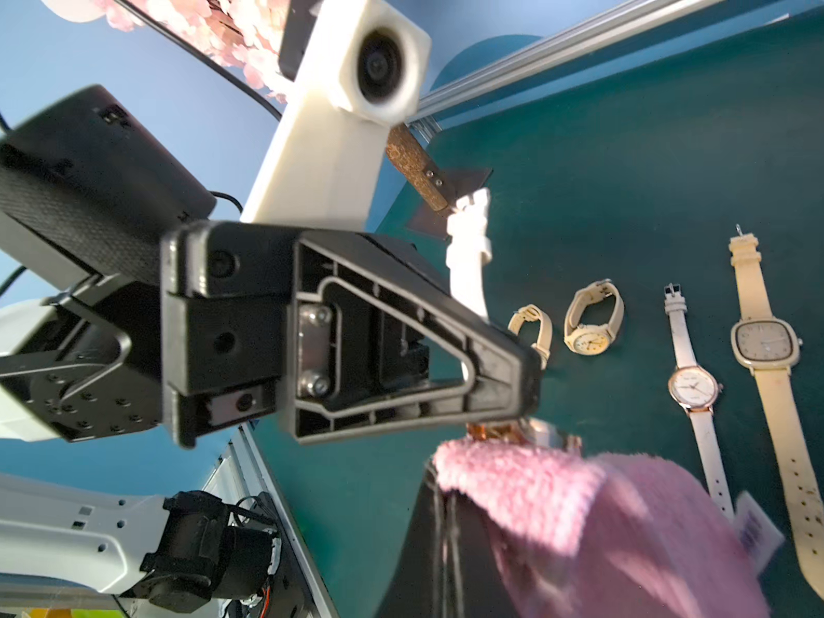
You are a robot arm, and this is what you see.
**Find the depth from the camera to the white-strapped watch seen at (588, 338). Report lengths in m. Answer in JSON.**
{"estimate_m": 0.315}

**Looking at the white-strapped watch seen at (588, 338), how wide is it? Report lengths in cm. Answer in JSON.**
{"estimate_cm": 4.9}

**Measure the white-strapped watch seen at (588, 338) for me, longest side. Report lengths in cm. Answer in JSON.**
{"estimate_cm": 7.4}

